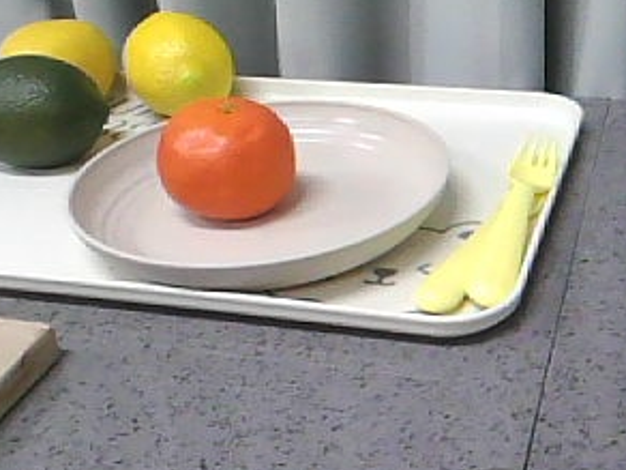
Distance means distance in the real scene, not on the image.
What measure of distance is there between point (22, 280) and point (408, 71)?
0.33 m

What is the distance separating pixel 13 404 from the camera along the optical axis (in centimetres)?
44.6

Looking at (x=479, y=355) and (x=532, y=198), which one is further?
(x=532, y=198)

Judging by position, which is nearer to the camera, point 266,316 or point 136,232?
point 266,316

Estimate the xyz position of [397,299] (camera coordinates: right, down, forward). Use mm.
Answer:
(39, 30, 482)

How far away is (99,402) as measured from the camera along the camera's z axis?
0.44 metres

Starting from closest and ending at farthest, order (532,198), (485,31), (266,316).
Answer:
(266,316)
(532,198)
(485,31)

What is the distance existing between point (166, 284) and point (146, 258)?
42mm

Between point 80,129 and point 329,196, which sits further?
point 80,129

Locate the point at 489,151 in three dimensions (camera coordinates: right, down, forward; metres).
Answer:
(0.104, -0.049, 0.614)

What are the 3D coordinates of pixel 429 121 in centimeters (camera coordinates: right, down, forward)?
(7.4, -7.2, 66.3)

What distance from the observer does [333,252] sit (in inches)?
18.82

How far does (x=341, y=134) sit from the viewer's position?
649 millimetres

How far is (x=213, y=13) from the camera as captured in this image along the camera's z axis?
0.78 metres

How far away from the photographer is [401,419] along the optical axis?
1.345ft

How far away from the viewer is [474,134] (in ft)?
2.09

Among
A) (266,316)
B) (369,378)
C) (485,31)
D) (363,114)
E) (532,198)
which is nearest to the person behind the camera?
(369,378)

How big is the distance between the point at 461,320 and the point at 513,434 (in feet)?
0.21

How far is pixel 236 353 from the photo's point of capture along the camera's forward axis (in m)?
0.46

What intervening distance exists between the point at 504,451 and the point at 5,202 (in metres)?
0.35

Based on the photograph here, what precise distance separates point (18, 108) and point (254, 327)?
221 mm

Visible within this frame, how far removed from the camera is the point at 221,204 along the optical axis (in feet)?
1.76

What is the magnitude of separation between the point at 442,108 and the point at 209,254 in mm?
214
